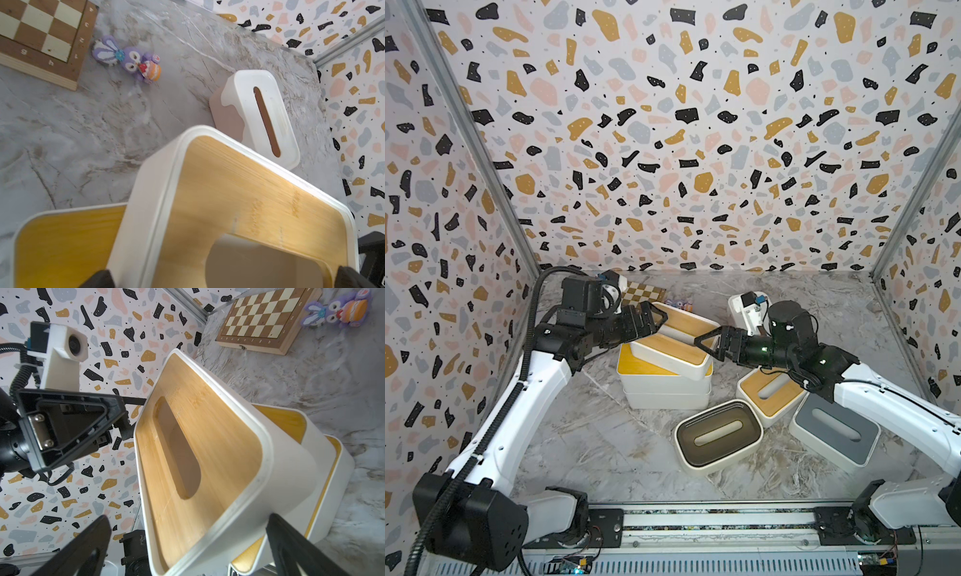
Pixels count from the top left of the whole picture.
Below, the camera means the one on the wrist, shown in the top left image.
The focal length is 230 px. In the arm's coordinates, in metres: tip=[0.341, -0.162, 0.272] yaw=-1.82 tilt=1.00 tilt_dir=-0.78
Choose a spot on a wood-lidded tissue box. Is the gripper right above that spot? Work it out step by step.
Wood-lidded tissue box: pixel (239, 195)
Going straight down, the gripper lands at: (101, 254)
Offset right in the image ~ 0.015 m
Offset up in the image ~ 0.036 m
Image right, in the arm's axes = (cos(yaw), sin(yaw)) = (cos(-1.82), sin(-1.82)) = (-0.247, -0.969)
Image up, in the arm's axes = (-sin(yaw), cos(yaw)) = (0.969, -0.247)
Move = offset right * image right + offset up * image up = 0.015 * (-0.247, -0.969) + 0.036 * (0.969, -0.247) = (0.031, -0.023) m
New position = tip + move = (0.341, -0.162) + (0.031, -0.023) = (0.372, -0.185) m
Length of the move = sqrt(0.031**2 + (-0.023)**2) = 0.039 m
Lined up (within 0.02 m)? 0.039 >= 0.02, so no
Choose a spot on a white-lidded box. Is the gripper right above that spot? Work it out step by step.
White-lidded box: pixel (259, 118)
Going straight down, the gripper lands at: (101, 254)
Offset right in the image ~ 0.208 m
Offset up in the image ~ 0.209 m
Image right, in the arm's axes = (cos(yaw), sin(yaw)) = (cos(-1.82), sin(-1.82)) = (-0.247, -0.969)
Image up, in the arm's axes = (-sin(yaw), cos(yaw)) = (0.969, -0.247)
Move = offset right * image right + offset up * image up = 0.208 * (-0.247, -0.969) + 0.209 * (0.969, -0.247) = (0.151, -0.253) m
New position = tip + move = (0.341, -0.162) + (0.151, -0.253) = (0.492, -0.415) m
Length of the move = sqrt(0.151**2 + (-0.253)**2) = 0.295 m
Lined up (within 0.02 m)? 0.295 >= 0.02, so no
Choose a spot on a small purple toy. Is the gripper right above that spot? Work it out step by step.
Small purple toy: pixel (127, 59)
Going straight down, the gripper lands at: (101, 254)
Offset right in the image ~ -0.012 m (measured in the arm's xy plane; from this camera angle, the point appears right of the landing spot)
Offset up in the image ~ 0.255 m
Image right, in the arm's axes = (cos(yaw), sin(yaw)) = (cos(-1.82), sin(-1.82)) = (-0.247, -0.969)
Image up, in the arm's axes = (-sin(yaw), cos(yaw)) = (0.969, -0.247)
Move = offset right * image right + offset up * image up = -0.012 * (-0.247, -0.969) + 0.255 * (0.969, -0.247) = (0.250, -0.051) m
New position = tip + move = (0.341, -0.162) + (0.250, -0.051) = (0.591, -0.213) m
Length of the move = sqrt(0.250**2 + (-0.051)**2) = 0.255 m
Lined up (within 0.02 m)? 0.255 >= 0.02, so no
